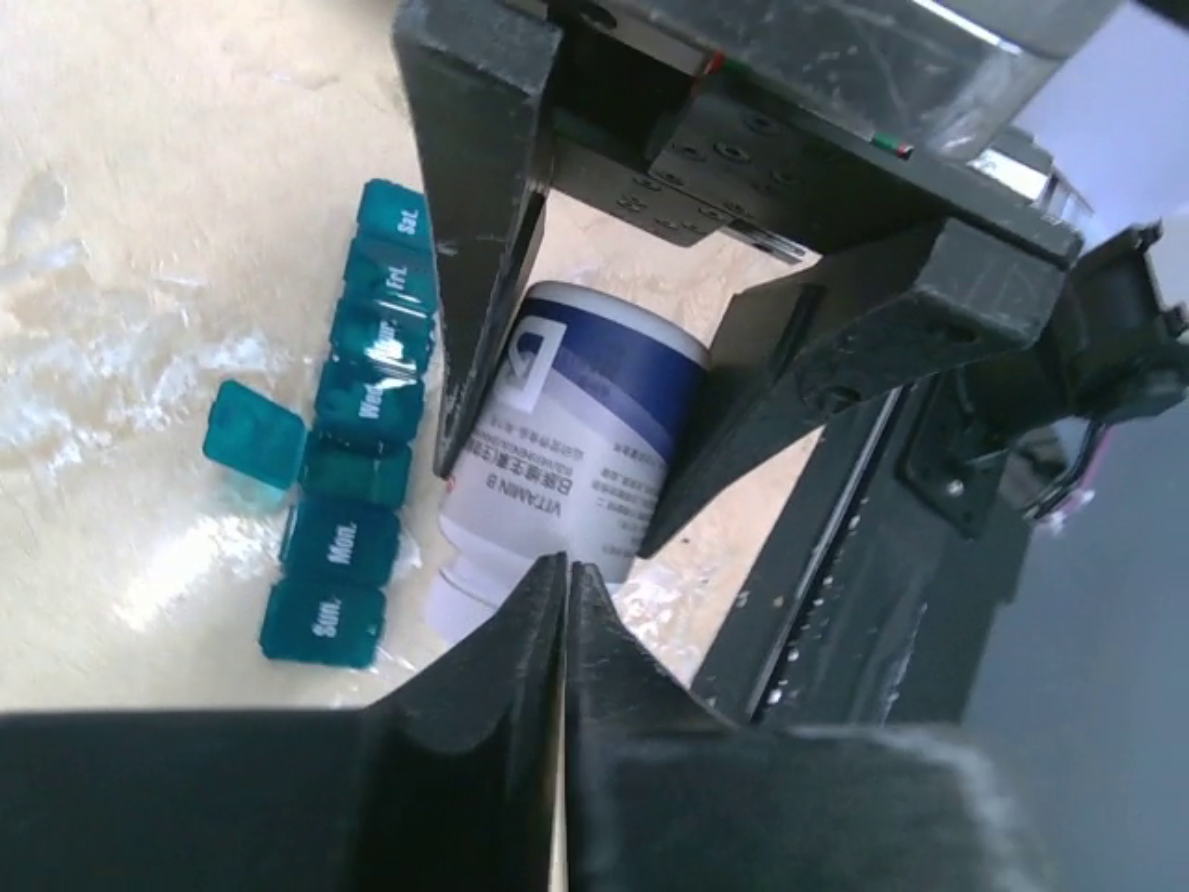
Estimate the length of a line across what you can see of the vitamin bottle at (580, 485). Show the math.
Real span: about 4.7 cm
Endpoints: (465, 443), (653, 512)
Span in pixels = sqrt((653 - 465)^2 + (512 - 443)^2) = 200 px
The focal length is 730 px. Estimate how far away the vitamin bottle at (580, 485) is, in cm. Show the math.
Depth = focal length * real span / span in pixels = 730 * 4.7 / 200 = 17.2 cm
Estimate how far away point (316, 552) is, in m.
0.257
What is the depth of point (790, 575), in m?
0.384
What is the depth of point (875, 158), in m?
0.099
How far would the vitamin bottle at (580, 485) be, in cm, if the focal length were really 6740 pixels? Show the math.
Depth = focal length * real span / span in pixels = 6740 * 4.7 / 200 = 158.4 cm
